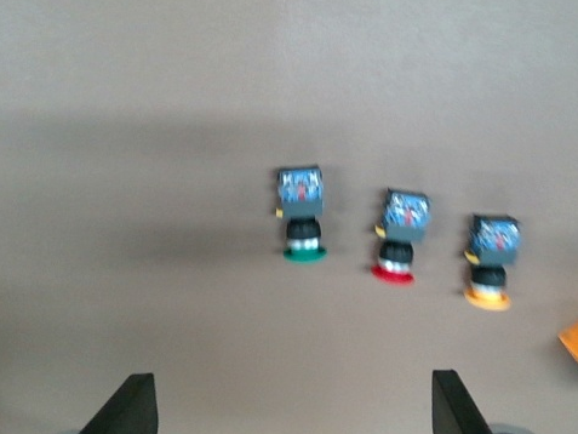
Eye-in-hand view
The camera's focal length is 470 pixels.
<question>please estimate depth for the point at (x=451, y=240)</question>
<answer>0.408 meters.</answer>
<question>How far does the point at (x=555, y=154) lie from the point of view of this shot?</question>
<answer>0.381 meters.</answer>
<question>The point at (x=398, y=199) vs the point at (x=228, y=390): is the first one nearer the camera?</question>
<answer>Yes.</answer>
